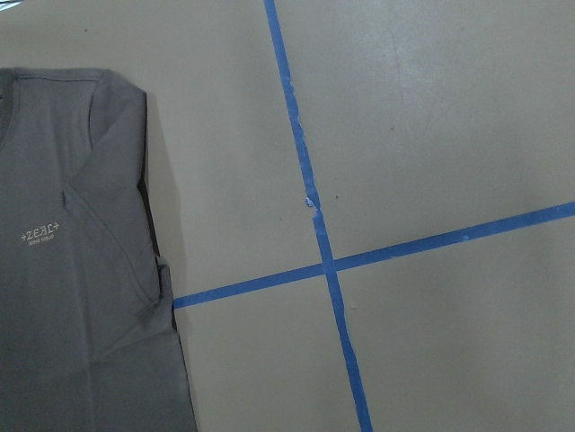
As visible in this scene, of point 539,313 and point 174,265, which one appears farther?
point 174,265

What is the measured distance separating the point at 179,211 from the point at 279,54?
0.180 metres

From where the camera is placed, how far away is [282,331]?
14.34 inches

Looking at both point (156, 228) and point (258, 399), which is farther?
point (156, 228)

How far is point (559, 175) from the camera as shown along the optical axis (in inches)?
12.39

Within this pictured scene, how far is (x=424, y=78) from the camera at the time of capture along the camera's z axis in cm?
35.3

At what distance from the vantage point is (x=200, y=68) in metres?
0.421

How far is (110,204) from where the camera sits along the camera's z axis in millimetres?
433

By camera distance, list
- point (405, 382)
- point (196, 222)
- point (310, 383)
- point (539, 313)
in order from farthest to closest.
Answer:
point (196, 222) → point (310, 383) → point (405, 382) → point (539, 313)

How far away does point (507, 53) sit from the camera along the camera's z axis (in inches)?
13.21

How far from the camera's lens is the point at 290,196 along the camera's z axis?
1.235ft

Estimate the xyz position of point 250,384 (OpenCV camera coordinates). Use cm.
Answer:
(-3.4, 15.0, 36.8)

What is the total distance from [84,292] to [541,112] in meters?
0.453

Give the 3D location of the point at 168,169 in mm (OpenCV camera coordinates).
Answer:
(-121, -45, 419)

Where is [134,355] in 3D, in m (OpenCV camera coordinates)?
(-0.150, 0.137, 0.404)

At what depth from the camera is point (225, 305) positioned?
1.258 ft

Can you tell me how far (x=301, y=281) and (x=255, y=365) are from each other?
86 millimetres

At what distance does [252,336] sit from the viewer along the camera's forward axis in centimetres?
37.2

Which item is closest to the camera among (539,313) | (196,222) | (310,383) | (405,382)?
(539,313)

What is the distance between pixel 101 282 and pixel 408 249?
0.998 ft

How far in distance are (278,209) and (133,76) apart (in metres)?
0.223

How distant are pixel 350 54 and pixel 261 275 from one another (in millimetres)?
215
